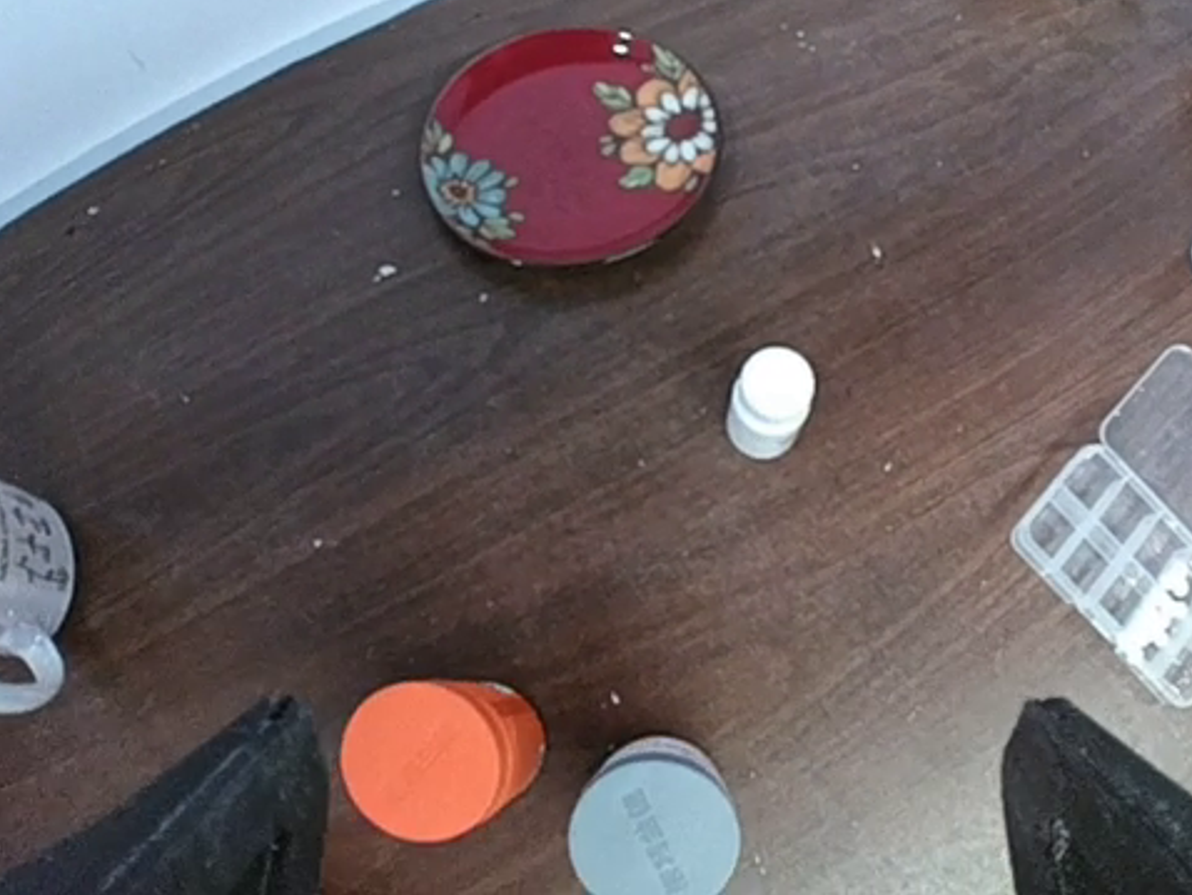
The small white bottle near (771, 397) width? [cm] ~3.3 cm.
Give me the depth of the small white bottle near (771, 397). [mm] ~328 mm.
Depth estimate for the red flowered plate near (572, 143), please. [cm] ~44.1 cm.
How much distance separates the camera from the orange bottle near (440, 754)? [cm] ~22.8 cm.
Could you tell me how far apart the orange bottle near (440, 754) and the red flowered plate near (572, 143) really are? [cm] ~31.2 cm.
